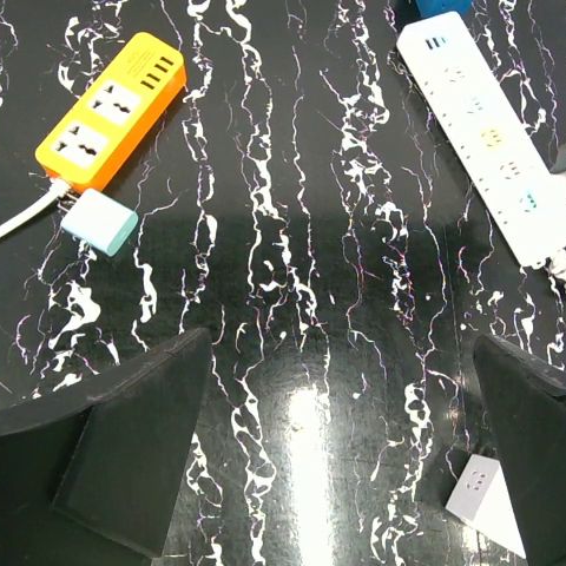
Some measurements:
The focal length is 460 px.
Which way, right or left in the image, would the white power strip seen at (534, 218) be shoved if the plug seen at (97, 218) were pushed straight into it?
Right.
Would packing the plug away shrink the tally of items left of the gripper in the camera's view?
Yes.
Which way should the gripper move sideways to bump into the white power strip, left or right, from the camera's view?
Right.
